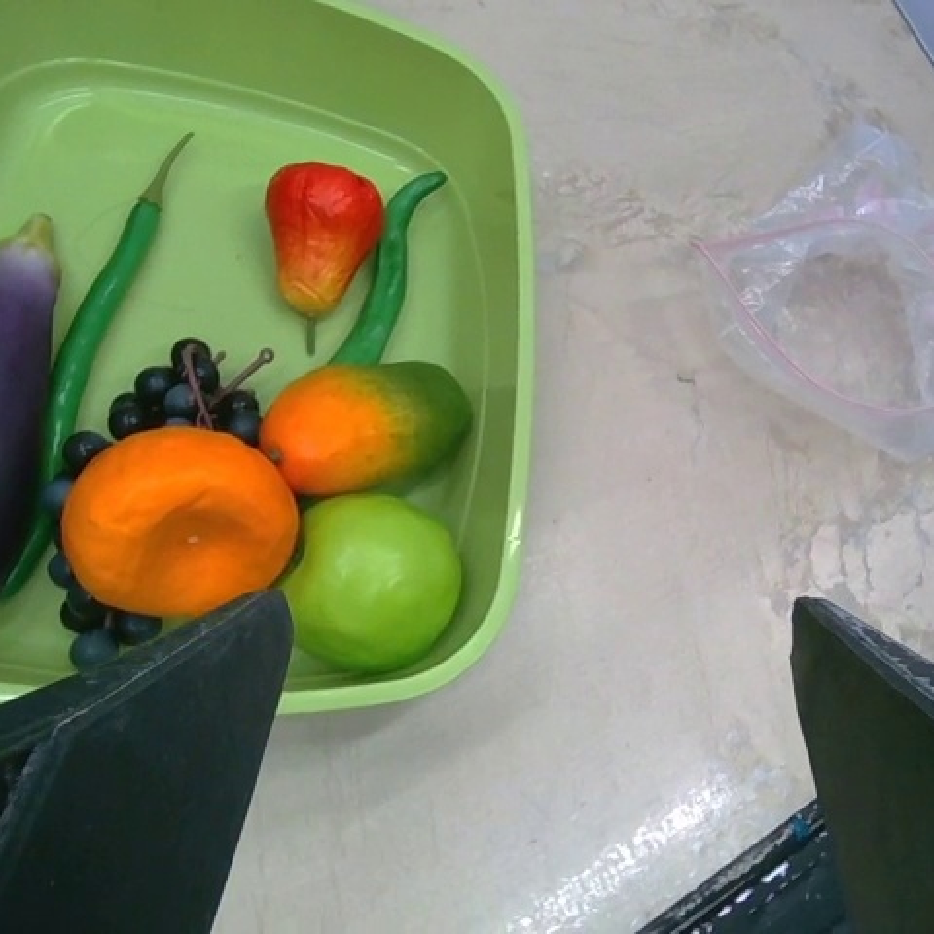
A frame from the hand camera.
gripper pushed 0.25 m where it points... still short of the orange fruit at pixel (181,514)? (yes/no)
No.

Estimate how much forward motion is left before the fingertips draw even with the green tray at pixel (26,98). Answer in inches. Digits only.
13.4

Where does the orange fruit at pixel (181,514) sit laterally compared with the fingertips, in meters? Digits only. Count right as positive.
-0.139

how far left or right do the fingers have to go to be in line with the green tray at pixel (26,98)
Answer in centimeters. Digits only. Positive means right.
-27.3

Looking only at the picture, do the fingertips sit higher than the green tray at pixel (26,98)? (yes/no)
No.

